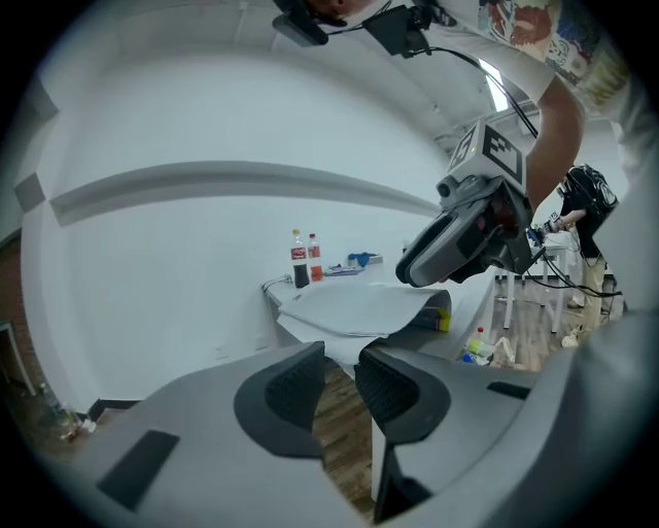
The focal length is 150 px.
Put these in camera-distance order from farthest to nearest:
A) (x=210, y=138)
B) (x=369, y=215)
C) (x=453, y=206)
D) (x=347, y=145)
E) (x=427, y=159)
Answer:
(x=427, y=159) → (x=369, y=215) → (x=347, y=145) → (x=210, y=138) → (x=453, y=206)

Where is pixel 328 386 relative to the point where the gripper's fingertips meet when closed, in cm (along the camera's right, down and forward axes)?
(-4.3, 77.5, 78.9)

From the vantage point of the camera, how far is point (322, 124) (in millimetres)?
1008

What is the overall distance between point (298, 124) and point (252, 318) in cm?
139.5

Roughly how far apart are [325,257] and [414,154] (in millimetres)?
1905

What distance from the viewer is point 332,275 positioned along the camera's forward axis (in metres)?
0.899

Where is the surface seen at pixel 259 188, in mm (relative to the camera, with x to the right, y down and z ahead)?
(-494, -507, 922)

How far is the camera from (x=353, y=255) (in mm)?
1221

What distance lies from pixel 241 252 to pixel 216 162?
1.812ft

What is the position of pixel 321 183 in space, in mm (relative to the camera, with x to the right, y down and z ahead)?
(-98, -647, 1157)

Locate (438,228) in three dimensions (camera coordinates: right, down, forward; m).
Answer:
(0.130, -0.045, 0.172)

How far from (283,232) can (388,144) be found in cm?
150.7

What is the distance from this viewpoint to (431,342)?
0.152 m

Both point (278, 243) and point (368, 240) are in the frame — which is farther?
point (368, 240)

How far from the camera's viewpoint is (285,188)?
101.2 cm

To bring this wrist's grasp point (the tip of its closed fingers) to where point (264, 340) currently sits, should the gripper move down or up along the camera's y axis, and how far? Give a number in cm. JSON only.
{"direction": "down", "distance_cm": 45.2}

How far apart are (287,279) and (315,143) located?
39.05 inches

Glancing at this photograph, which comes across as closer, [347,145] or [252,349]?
[252,349]

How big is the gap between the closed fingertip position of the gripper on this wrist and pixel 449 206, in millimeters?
197

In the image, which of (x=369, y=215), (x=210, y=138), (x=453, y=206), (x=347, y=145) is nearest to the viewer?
(x=453, y=206)

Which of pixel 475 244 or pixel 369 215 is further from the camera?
pixel 369 215

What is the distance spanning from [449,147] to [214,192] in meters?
4.064

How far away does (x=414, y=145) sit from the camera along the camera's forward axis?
5.685 ft

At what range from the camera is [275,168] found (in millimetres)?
874

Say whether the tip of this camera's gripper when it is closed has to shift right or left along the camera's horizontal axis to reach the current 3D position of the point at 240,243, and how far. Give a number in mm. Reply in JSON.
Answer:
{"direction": "left", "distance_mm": 580}

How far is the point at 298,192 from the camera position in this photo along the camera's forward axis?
105.9 centimetres

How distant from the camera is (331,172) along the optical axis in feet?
3.392
